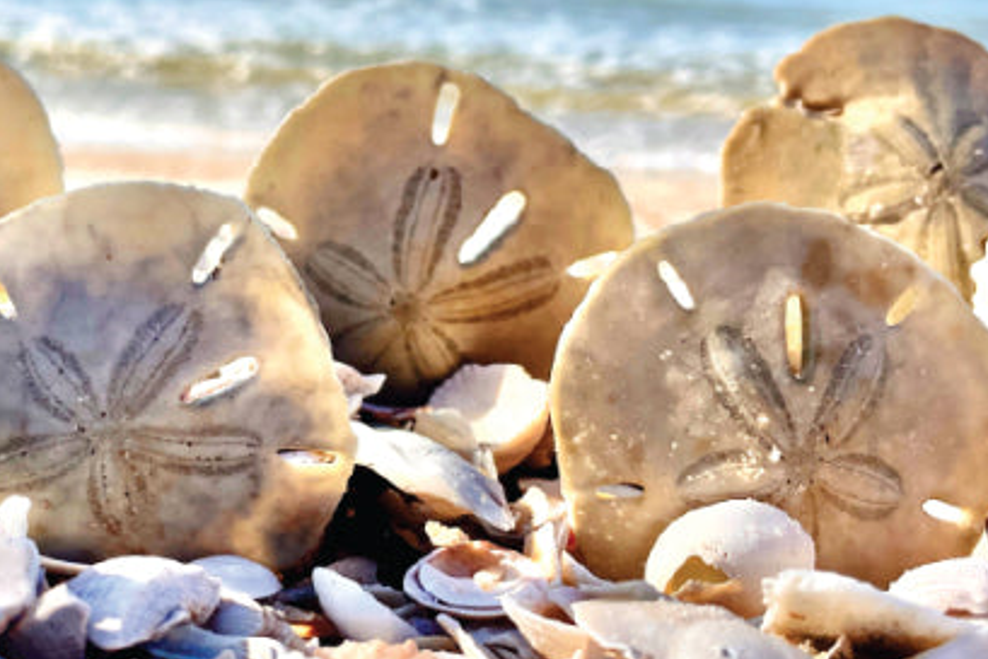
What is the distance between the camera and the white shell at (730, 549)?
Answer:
363 millimetres
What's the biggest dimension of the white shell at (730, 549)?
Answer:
27 millimetres
